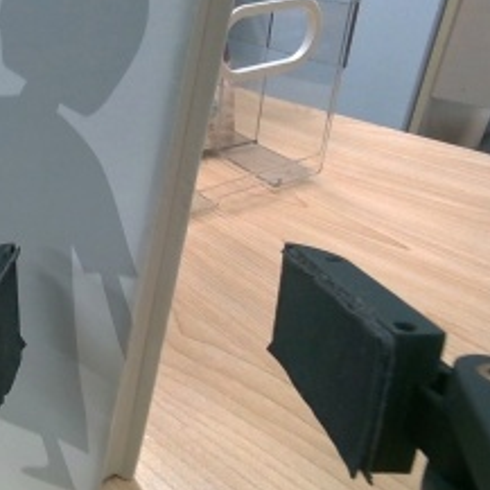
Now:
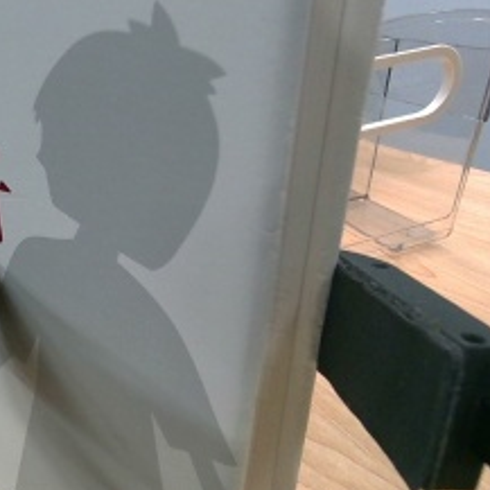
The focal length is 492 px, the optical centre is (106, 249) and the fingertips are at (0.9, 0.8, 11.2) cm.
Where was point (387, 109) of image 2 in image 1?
[266, 58]
